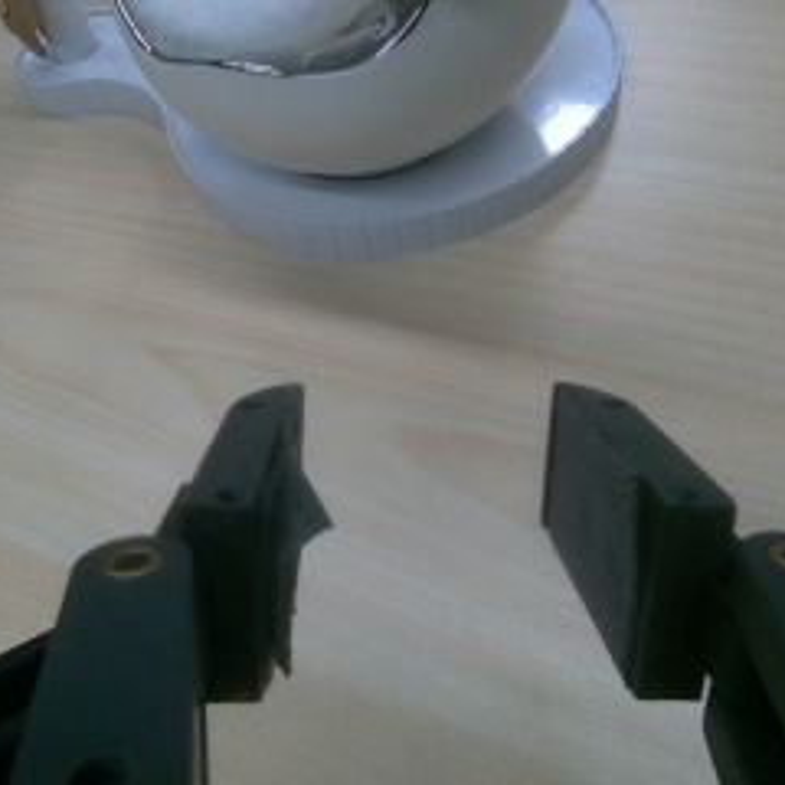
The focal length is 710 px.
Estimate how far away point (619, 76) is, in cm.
24.1
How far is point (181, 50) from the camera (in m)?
0.18
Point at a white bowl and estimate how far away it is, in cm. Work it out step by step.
Pixel: (351, 122)
Endpoints: (155, 88), (518, 88)
Size in the image = 518 − 155 = 363 px
Physical size ≈ 10.0 cm
Depth = focal length × physical size ÷ size in the image = 710 × 10.0 ÷ 363 = 19.6 cm
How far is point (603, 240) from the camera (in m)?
0.22
